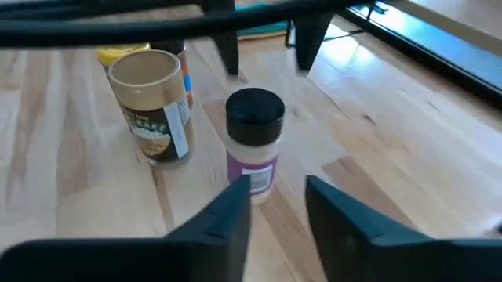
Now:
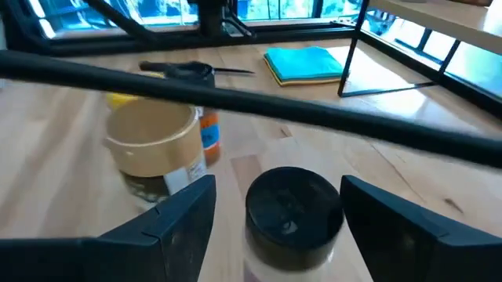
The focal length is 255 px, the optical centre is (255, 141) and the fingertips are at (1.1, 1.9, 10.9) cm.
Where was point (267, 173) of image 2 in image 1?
[237, 91]
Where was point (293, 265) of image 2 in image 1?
[257, 141]
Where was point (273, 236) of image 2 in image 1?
[246, 122]
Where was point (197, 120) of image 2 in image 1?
[181, 66]
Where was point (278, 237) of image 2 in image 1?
[248, 123]
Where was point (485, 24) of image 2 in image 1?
out of view
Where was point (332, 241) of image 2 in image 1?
[280, 121]
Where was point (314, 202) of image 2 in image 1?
[268, 101]
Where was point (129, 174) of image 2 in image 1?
[137, 109]
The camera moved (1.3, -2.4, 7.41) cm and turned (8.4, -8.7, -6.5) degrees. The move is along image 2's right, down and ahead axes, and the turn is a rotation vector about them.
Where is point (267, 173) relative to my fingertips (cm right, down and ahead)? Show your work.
Match in image 1: (237, 91)
Lens distortion: small
Corrected for the turn = (237, 91) rotated by (-8.4, 8.7, 6.5) degrees = (279, 129)
Parallax in y = 129 − 173 = -44 px
Pixels from centre = 129 − 141 = -12 px
Depth = (focal length × move down − pixels from centre × move ahead) ÷ parallax = (255 × (-2.4) − (-12) × 7.41) ÷ (-44) = (-612 − (-88.92)) ÷ (-44) = -523.08 ÷ (-44) = 11.9 cm
Right of the camera = (x − centre x) × depth ÷ focal length = (267 − 255) × 11.9 ÷ 255 = 0.6 cm
Down from the camera = (y − centre y) × depth ÷ focal length = (173 − 141) × 11.9 ÷ 255 = 1.5 cm
Offset = (right, down, depth) − fingertips = (0.6, 1.5, 11.9) − (1.1, 1.9, 10.9) = (-0.5, -0.4, 1.0) cm
Would the fingertips close on that exact spot? maybe
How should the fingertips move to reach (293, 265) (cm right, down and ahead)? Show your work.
Match in image 1: (257, 141)
Lens distortion: small
Corrected for the turn = (257, 141) rotated by (-8.4, 8.7, 6.5) degrees = (294, 181)
Parallax in y = 181 − 265 = -84 px
Pixels from centre = 181 − 141 = 40 px
Depth = (focal length × move down − pixels from centre × move ahead) ÷ parallax = (255 × (-2.4) − 40 × 7.41) ÷ (-84) = (-612 − 296.4) ÷ (-84) = -908.4 ÷ (-84) = 10.8 cm
Right of the camera = (x − centre x) × depth ÷ focal length = (293 − 255) × 10.8 ÷ 255 = 1.6 cm
Down from the camera = (y − centre y) × depth ÷ focal length = (265 − 141) × 10.8 ÷ 255 = 5.3 cm
Offset = (right, down, depth) − fingertips = (1.6, 5.3, 10.8) − (1.1, 1.9, 10.9) = (0.5, 3.4, -0.1) cm
Would the fingertips close on that exact spot? no
